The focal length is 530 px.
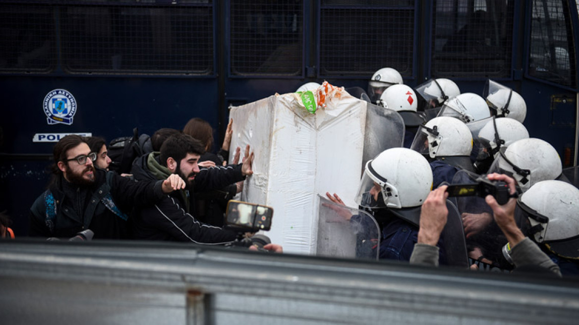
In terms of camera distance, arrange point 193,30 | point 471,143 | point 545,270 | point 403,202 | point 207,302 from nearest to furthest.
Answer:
point 207,302 → point 545,270 → point 403,202 → point 471,143 → point 193,30

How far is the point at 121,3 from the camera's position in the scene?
5.04 m

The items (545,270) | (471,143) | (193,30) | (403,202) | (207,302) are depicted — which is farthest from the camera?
(193,30)

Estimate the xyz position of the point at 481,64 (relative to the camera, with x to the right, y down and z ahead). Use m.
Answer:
(1.95, -1.00, 5.35)

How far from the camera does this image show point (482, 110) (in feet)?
15.9

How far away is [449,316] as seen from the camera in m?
1.19

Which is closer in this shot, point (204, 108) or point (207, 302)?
point (207, 302)

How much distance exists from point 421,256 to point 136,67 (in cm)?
396

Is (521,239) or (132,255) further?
(521,239)

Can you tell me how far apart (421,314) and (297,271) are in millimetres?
299

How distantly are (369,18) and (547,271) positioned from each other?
12.8 feet

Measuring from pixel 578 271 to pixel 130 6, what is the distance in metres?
4.36

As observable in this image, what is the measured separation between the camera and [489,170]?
3.93 metres

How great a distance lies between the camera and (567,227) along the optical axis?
247cm

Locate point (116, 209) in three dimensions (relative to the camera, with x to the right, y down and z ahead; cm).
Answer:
(-109, 29, 331)

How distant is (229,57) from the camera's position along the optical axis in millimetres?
5172

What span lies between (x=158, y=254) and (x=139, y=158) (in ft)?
8.34

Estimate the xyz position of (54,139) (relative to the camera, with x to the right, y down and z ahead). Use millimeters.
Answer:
(-2303, -226, 5148)

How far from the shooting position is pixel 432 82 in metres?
5.19

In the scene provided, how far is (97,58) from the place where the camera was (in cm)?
515

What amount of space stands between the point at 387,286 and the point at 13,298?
0.94 m

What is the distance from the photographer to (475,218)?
2844mm

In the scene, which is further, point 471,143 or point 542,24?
point 542,24
